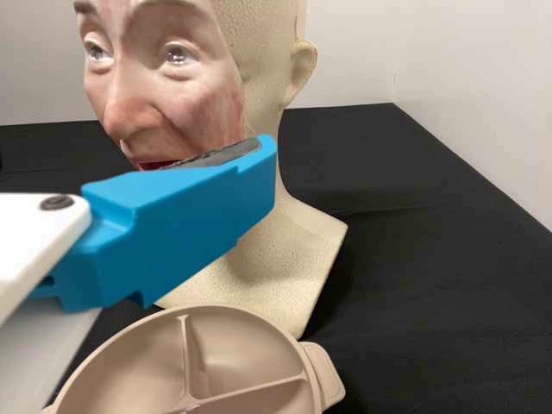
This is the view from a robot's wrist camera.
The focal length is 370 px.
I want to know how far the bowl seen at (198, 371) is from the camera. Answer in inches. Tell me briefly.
In camera coordinates, the bowl seen at (198, 371) has a depth of 11.9in.
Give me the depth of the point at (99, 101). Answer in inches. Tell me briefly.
The camera is separated from the point at (99, 101) by 9.5in.
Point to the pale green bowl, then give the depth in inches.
The camera can't see the pale green bowl from here.
